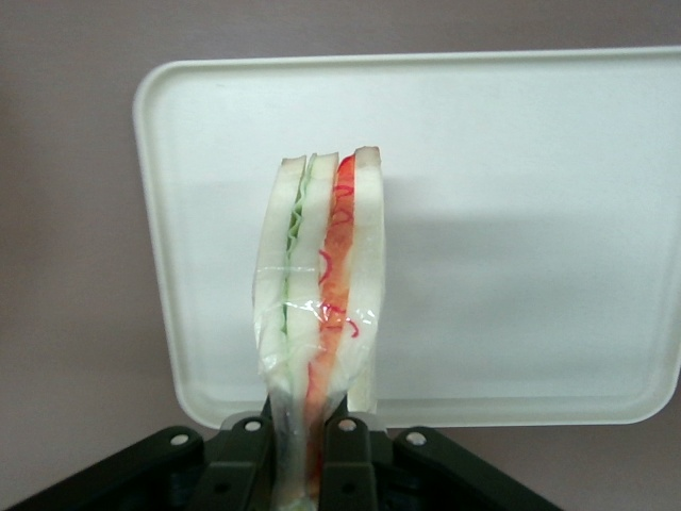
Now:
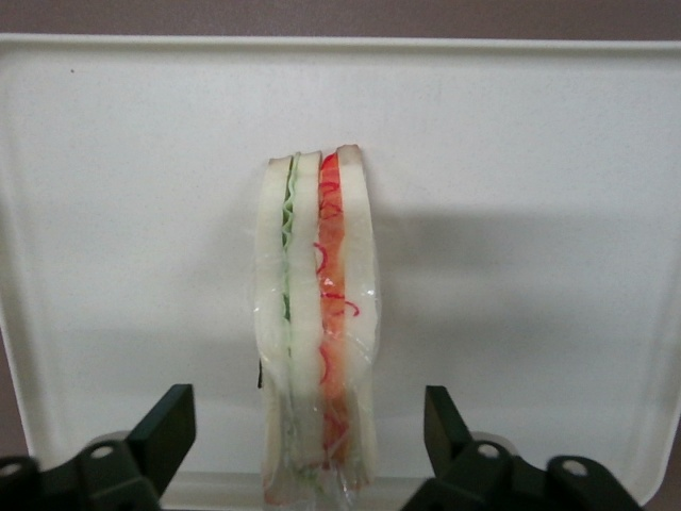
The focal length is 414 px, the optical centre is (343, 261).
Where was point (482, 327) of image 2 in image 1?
[530, 271]
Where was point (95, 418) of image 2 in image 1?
[223, 358]
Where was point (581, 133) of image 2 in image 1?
[605, 116]
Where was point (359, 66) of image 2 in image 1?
[436, 72]
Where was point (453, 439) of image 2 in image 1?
on the gripper
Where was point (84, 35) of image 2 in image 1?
[229, 58]
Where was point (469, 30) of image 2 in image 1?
[519, 42]
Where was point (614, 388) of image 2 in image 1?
[635, 316]
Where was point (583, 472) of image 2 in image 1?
on the gripper
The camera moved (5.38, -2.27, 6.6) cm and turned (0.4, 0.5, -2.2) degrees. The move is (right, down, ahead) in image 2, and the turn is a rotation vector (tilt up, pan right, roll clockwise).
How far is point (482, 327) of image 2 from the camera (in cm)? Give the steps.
In image 1: (530, 271)
Lens distortion: small
Corrected for the turn = (530, 271) rotated by (-0.4, -0.5, 2.2) degrees = (525, 281)
Parallax in y = 281 − 327 = -46 px
Pixels from centre = 281 − 261 = 20 px
Depth = (focal length × move down − pixels from centre × move ahead) ÷ parallax = (414 × (-2.27) − 20 × 6.6) ÷ (-46) = (-939.78 − 132) ÷ (-46) = -1071.78 ÷ (-46) = 23.3 cm
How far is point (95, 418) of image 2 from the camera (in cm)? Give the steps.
In image 1: (223, 358)
Lens distortion: small
Corrected for the turn = (223, 358) rotated by (-0.4, -0.5, 2.2) degrees = (215, 357)
Parallax in x = 215 − 95 = 120 px
Pixels from centre = 215 − 343 = -128 px
Depth = (focal length × move right − pixels from centre × move ahead) ÷ parallax = (414 × 5.38 − (-128) × 6.6) ÷ 120 = (2227.32 − (-844.8)) ÷ 120 = 3072.12 ÷ 120 = 25.6 cm
